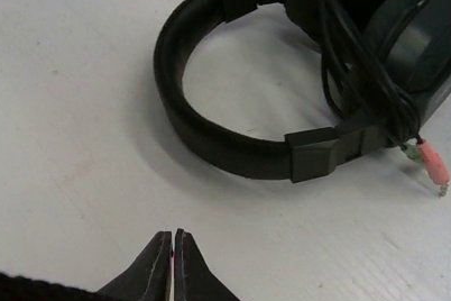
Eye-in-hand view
(1) To get the pink plug centred in the shot as soon as possible, should the camera turn left or right?
Solution: right
(2) Suppose you trimmed away the left half of the picture. Would most of the all-black headphones remain?
Solution: yes
(3) Looking from the bottom of the picture upward, is the all-black headphones seen later than the pink plug?
Solution: yes
